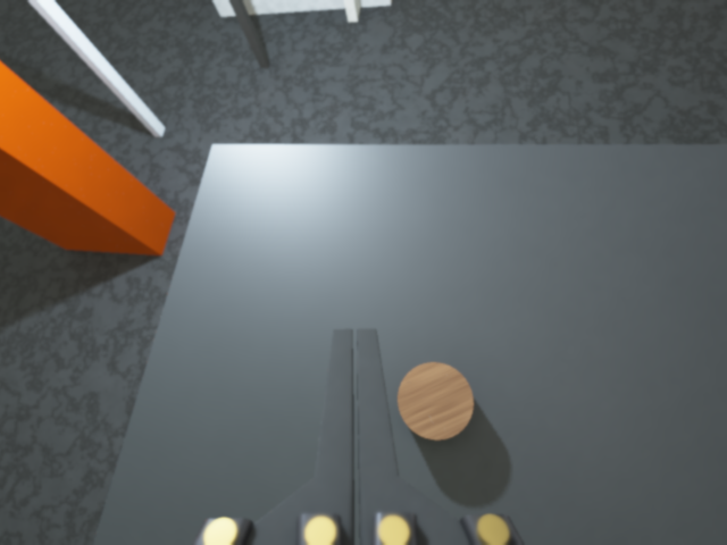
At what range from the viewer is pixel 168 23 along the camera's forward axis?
203.9cm

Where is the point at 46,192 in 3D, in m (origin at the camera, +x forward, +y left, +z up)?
(1.175, 0.881, 0.221)

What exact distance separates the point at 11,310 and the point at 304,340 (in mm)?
1742

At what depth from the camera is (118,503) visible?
1.197 feet

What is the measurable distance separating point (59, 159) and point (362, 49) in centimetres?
120.4

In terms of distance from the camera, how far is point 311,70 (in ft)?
5.823

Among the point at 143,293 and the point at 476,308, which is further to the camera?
the point at 143,293

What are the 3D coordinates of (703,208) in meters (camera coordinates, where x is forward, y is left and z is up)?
(0.376, -0.294, 0.055)

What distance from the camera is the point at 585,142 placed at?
1452 mm

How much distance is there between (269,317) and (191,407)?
10.6 centimetres

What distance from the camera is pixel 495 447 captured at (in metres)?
0.335

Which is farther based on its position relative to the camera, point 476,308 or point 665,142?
point 665,142

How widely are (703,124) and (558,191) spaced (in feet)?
4.659

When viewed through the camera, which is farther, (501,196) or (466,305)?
(501,196)

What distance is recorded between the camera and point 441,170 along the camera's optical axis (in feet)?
1.416

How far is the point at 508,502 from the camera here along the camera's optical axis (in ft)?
1.051

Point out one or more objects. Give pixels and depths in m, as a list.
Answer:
- cylinder [435, 401]: 0.332 m

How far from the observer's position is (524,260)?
0.385m
